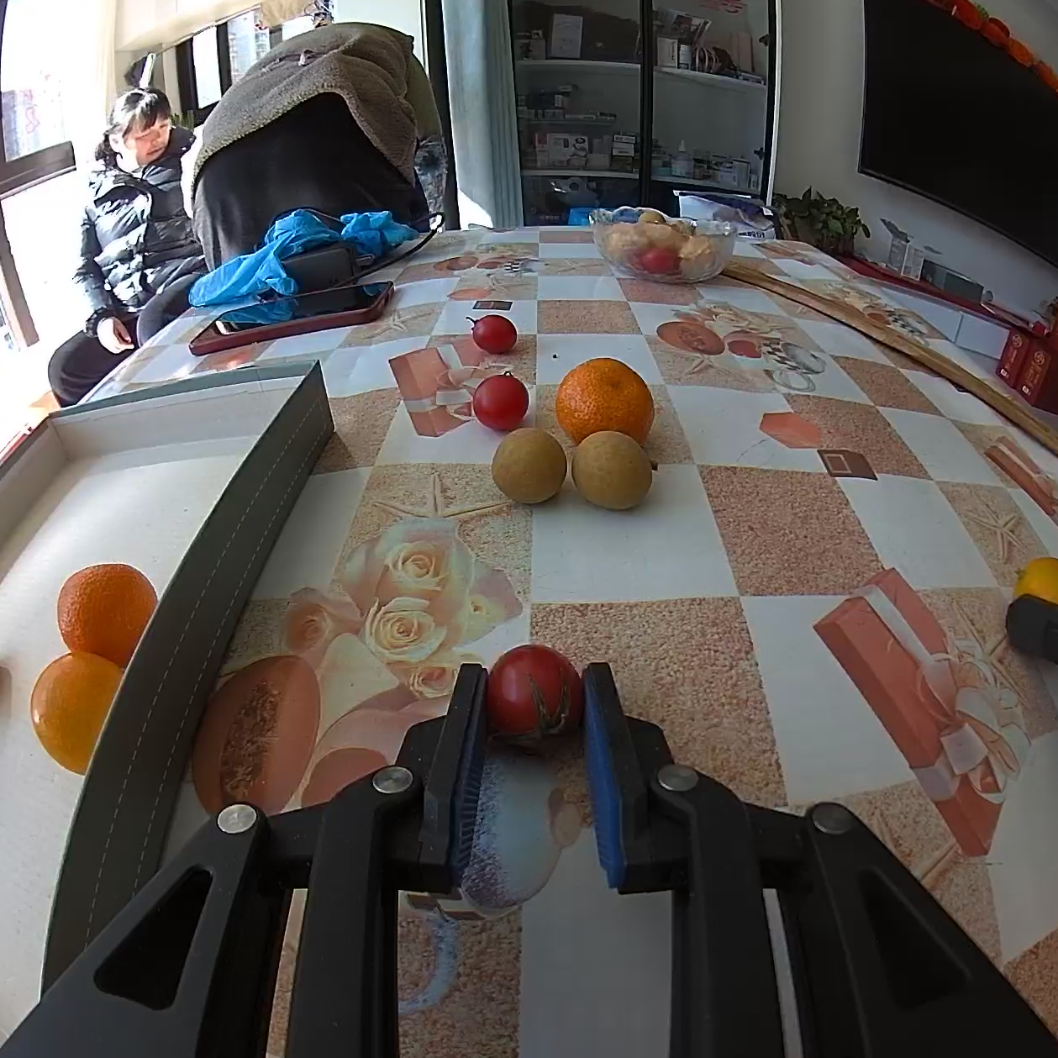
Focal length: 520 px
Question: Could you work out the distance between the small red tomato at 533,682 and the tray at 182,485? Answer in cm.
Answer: approx. 18.8 cm

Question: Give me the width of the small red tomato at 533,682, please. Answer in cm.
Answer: approx. 2.1 cm

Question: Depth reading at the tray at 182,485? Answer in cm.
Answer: approx. 19.2 cm

